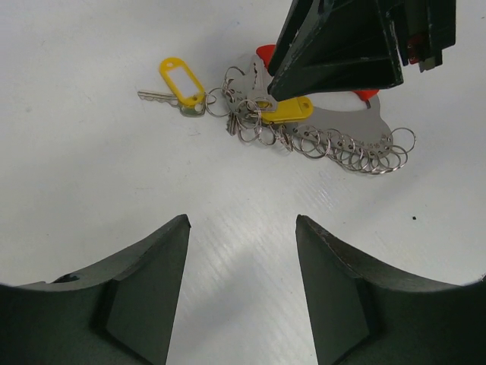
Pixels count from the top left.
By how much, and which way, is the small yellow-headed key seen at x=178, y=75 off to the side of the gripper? 5.2 cm left
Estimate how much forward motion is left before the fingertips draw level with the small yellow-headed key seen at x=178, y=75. 14.1 cm
